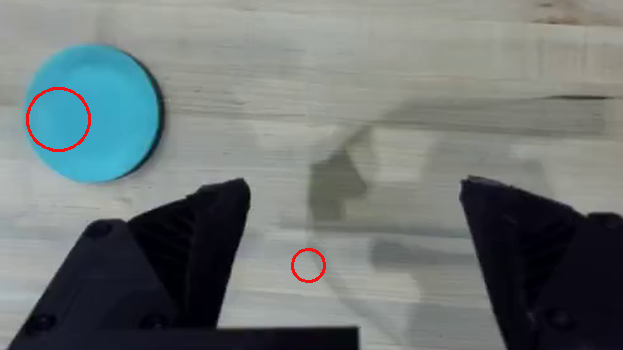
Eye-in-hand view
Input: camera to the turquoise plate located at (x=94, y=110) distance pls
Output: about 0.39 m
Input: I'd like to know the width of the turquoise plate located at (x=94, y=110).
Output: about 0.12 m
